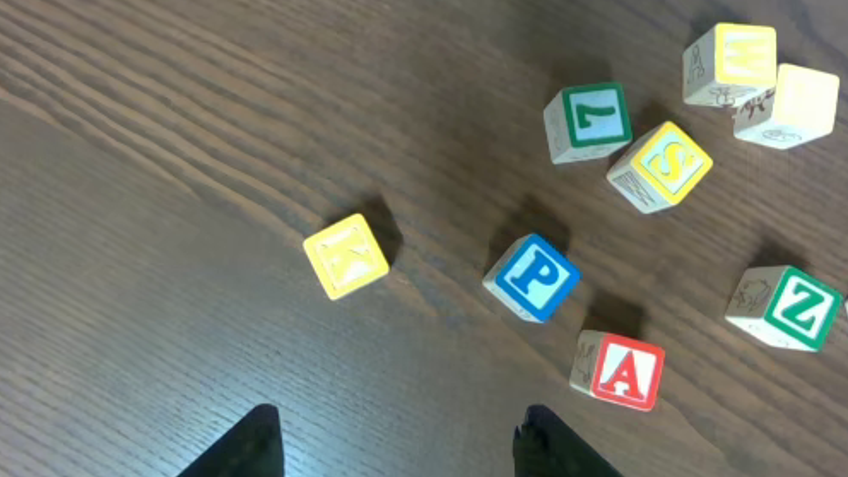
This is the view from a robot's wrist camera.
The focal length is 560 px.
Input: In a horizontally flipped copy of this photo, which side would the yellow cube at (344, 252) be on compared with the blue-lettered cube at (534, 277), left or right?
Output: right
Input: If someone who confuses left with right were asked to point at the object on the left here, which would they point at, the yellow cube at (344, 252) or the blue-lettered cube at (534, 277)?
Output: the blue-lettered cube
